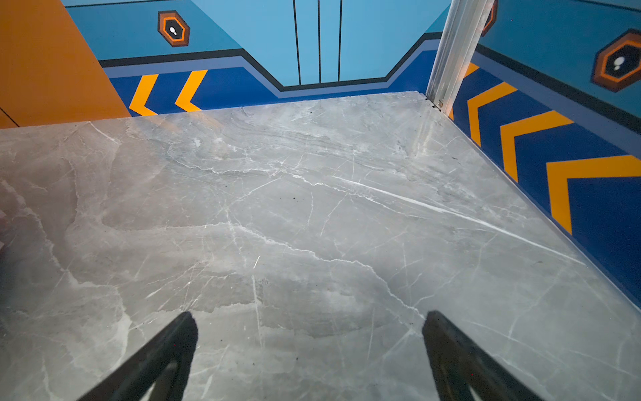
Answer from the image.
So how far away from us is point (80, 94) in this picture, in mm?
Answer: Somewhere near 389 mm.
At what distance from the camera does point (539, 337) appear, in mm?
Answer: Its depth is about 156 mm.
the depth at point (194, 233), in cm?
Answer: Somewhere near 22.6 cm.
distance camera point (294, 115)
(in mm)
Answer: Approximately 376 mm.
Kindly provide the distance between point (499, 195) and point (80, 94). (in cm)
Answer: That's roughly 64.4 cm.
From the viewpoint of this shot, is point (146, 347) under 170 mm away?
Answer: Yep
